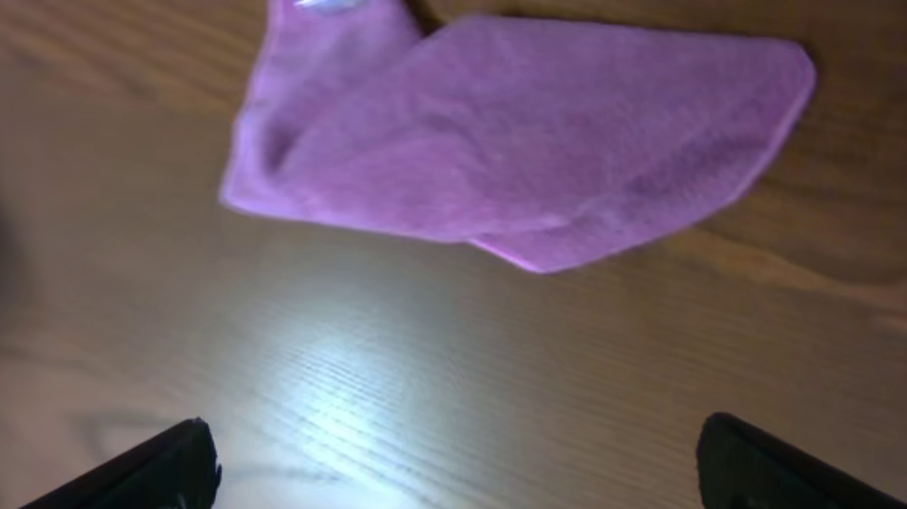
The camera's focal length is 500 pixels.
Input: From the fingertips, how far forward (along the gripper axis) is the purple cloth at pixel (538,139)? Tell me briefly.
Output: Looks like 7.5 inches.
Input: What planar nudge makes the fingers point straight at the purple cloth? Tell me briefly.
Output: That's 1.8 inches to the right and 1.1 inches up.
